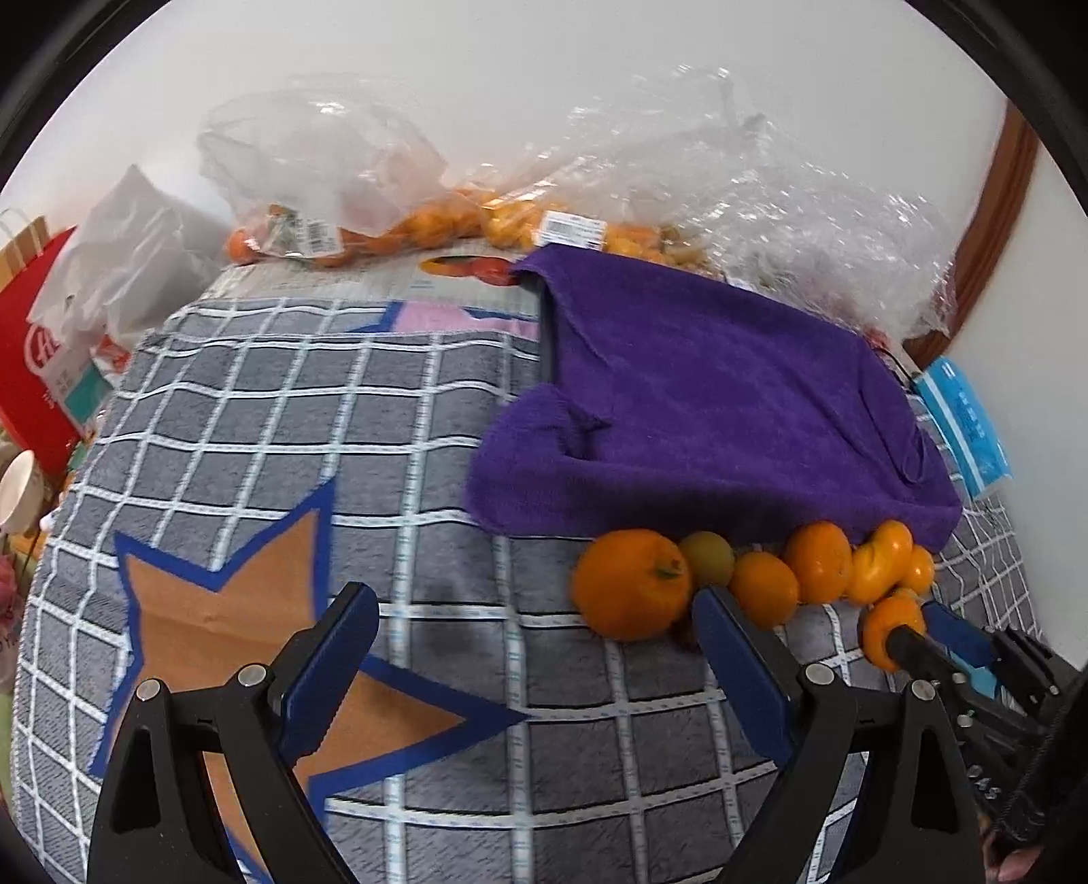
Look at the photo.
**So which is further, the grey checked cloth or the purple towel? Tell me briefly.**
The purple towel, by depth.

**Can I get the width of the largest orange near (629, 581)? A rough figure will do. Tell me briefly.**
Around 0.04 metres, I'd say.

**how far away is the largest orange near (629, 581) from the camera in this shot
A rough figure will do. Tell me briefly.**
0.13 metres or so.

